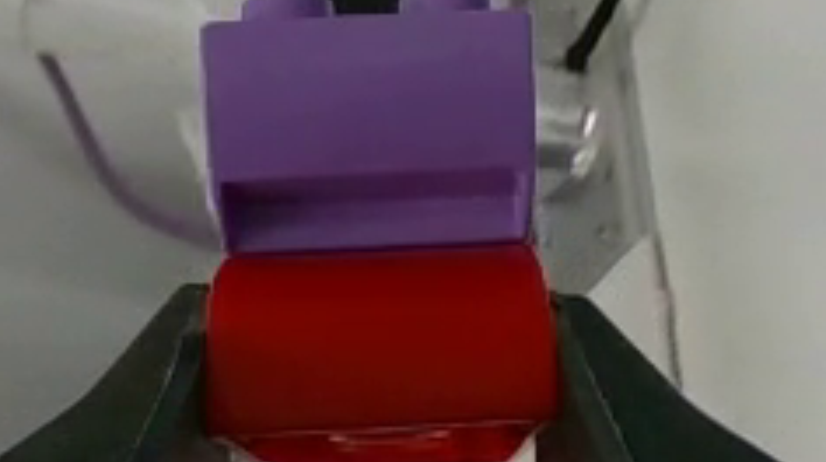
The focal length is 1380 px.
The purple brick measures 31 millimetres across.
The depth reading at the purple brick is 132 millimetres.
